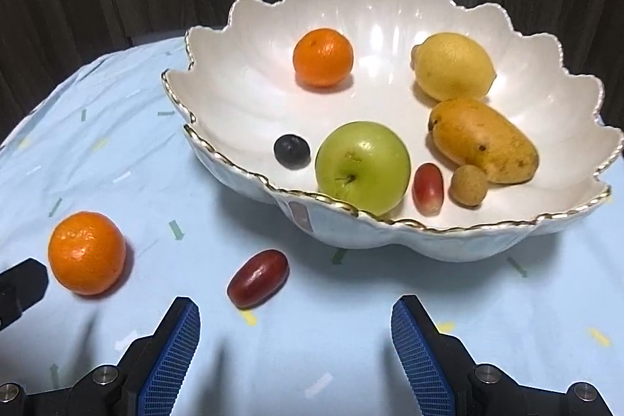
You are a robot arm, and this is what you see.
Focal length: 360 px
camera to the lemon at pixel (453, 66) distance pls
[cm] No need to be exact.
Roughly 22 centimeters.
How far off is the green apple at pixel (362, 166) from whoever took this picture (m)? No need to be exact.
Roughly 0.16 meters.
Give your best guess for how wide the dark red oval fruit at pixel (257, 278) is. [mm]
Roughly 21 millimeters.
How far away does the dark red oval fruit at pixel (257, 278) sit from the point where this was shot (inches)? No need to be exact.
Roughly 7 inches.
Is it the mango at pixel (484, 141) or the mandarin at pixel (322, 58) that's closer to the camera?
The mango.
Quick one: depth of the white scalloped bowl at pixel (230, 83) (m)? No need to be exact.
Roughly 0.24 meters.
